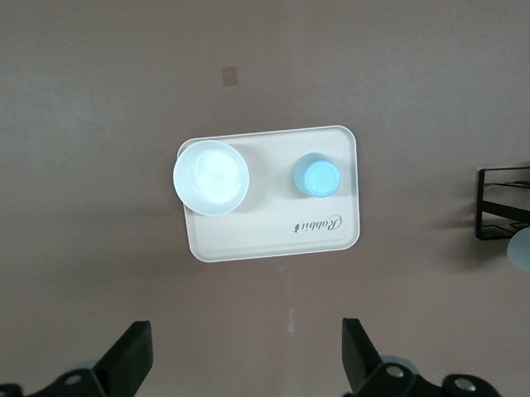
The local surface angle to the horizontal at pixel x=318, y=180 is 6°.
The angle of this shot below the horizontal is 81°.
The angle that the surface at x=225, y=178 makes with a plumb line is 85°.
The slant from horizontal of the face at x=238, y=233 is 1°.
